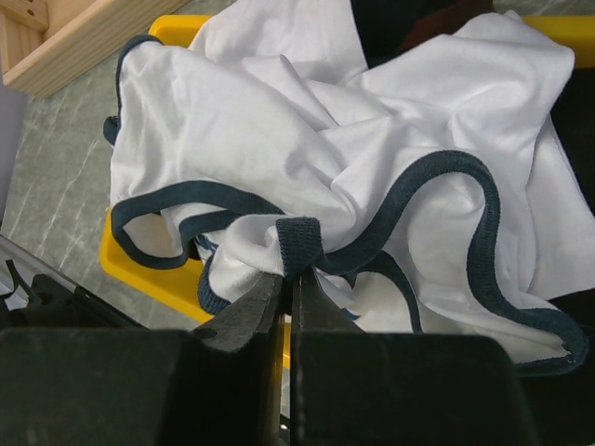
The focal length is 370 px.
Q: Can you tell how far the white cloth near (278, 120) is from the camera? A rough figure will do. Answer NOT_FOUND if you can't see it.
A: roughly 190 millimeters
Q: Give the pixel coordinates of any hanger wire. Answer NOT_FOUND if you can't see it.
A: NOT_FOUND
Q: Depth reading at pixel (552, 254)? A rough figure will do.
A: roughly 172 millimeters
